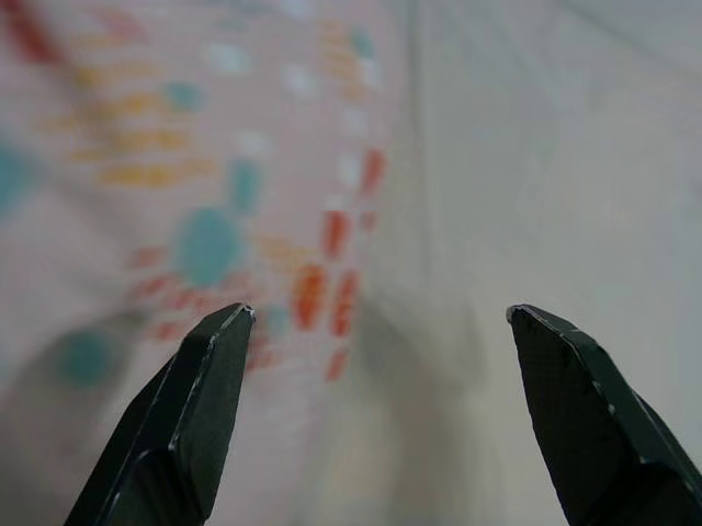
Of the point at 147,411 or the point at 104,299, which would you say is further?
the point at 104,299

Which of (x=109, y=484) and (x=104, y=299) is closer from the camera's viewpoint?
(x=109, y=484)

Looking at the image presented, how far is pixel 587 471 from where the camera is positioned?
7.6 cm

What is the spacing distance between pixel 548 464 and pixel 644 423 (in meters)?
0.024

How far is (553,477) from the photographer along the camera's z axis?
86mm

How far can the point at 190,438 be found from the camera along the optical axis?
7.2cm

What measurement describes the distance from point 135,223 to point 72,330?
0.107ft

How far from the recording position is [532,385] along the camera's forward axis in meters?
0.099

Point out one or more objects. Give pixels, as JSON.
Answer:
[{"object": "pillow", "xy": [166, 186]}]

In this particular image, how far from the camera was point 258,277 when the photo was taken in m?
0.153

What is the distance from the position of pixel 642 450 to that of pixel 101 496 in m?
0.079

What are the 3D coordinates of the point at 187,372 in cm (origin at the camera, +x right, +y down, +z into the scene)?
(-3.0, 2.0, 7.9)

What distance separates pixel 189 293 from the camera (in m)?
0.132

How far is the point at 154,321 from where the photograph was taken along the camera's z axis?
0.411ft

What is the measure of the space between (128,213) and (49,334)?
3.7cm

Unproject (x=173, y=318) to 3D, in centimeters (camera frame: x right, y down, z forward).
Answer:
(-5.2, 1.6, 12.9)

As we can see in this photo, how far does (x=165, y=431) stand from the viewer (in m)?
0.069
